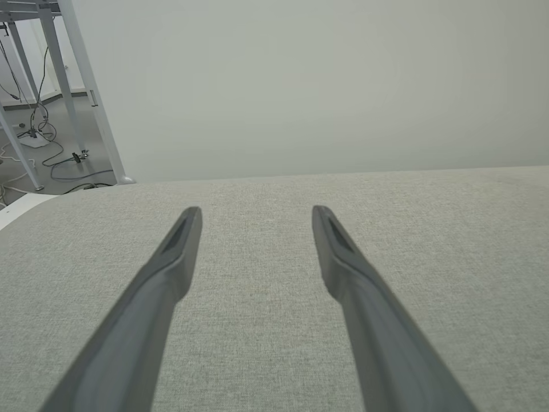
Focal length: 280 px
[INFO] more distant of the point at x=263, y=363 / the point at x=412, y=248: point at x=412, y=248
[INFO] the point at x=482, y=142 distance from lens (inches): 25
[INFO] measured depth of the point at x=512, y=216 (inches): 13
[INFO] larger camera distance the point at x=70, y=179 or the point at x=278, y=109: point at x=70, y=179
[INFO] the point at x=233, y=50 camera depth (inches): 20
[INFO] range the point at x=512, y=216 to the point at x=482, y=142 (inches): 15
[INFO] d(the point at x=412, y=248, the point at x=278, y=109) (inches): 16
